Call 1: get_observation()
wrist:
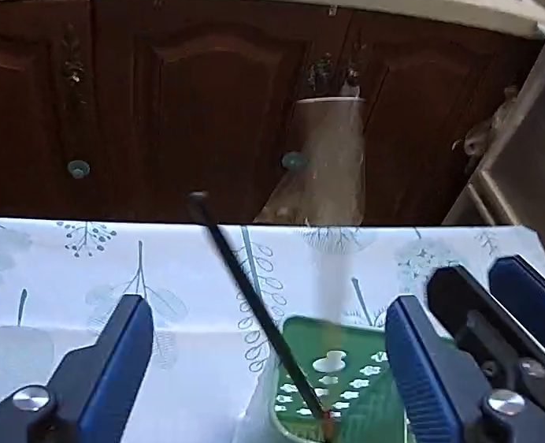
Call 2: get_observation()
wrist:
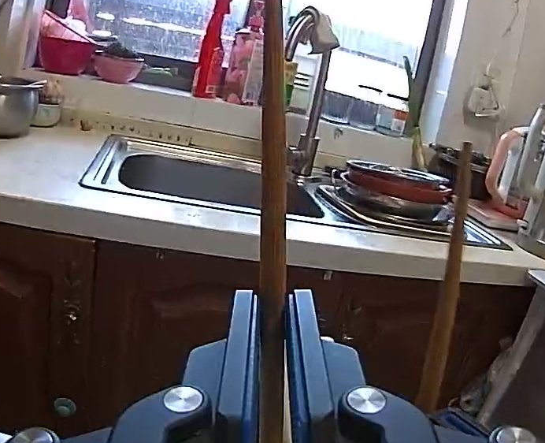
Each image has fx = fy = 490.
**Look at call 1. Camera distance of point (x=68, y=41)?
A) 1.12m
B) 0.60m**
B

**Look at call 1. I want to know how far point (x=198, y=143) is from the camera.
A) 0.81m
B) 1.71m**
A

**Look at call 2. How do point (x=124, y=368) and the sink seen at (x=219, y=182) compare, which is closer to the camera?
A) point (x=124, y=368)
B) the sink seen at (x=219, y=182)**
A

